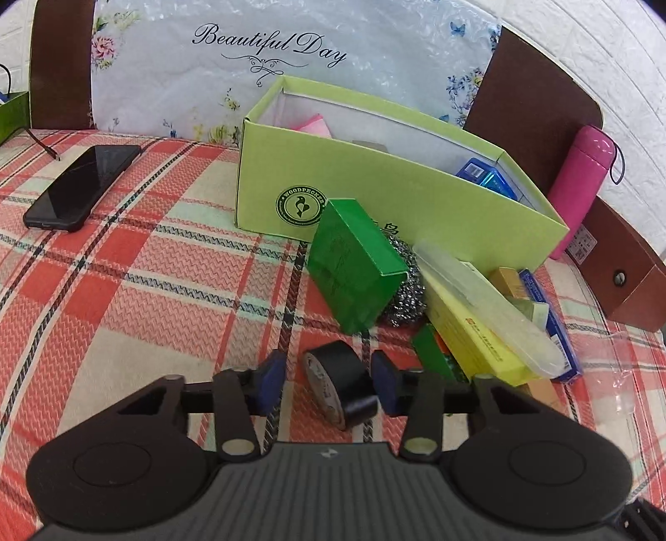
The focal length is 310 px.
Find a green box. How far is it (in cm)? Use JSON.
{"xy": [354, 266], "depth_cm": 16.9}
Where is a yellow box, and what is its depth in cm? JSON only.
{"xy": [475, 333], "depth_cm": 16.4}
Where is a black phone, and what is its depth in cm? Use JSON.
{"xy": [83, 187], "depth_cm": 20.6}
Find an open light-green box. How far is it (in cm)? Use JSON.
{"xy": [396, 195], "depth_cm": 20.3}
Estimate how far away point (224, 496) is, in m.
0.045
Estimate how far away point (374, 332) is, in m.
0.200
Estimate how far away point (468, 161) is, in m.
0.310
